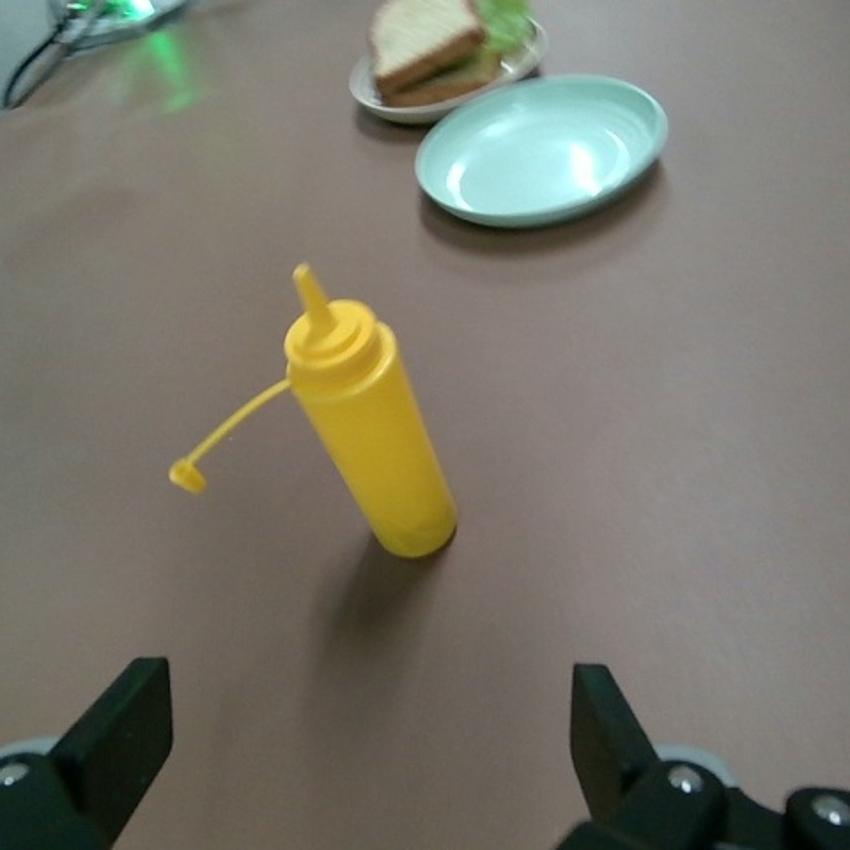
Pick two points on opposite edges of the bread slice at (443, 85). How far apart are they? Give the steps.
Physical size ~ 10.7 cm
Opposite edges: (399, 107), (500, 58)
Size in pixels = sqrt((500 - 399)**2 + (107 - 58)**2) = 112 px
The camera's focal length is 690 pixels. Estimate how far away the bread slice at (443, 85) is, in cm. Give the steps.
Distance from the camera = focal length * physical size / size in pixels = 690 * 10.7 / 112 = 65.9 cm
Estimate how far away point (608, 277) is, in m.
0.469
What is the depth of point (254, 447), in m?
0.453
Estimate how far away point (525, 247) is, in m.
0.510
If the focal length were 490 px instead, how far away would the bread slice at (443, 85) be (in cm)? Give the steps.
Distance from the camera = focal length * physical size / size in pixels = 490 * 10.7 / 112 = 46.8 cm
